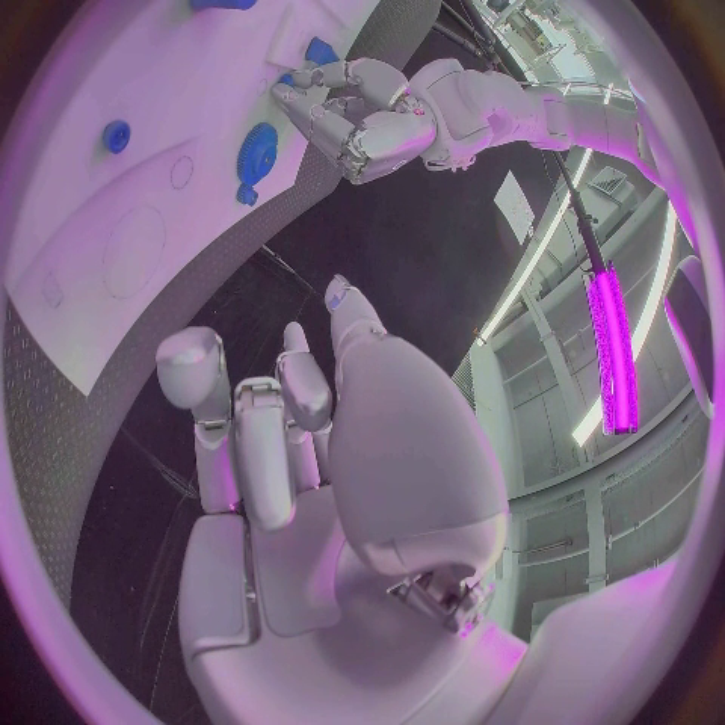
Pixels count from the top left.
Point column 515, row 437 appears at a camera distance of 215.4 cm.
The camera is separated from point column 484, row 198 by 80.5 cm.
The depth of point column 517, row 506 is 119.0 cm.
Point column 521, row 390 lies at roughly 236.0 cm from the camera.
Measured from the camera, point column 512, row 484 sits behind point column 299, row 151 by 144.9 cm.
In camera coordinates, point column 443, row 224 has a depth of 88.2 cm.
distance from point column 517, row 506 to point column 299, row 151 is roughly 209.6 cm
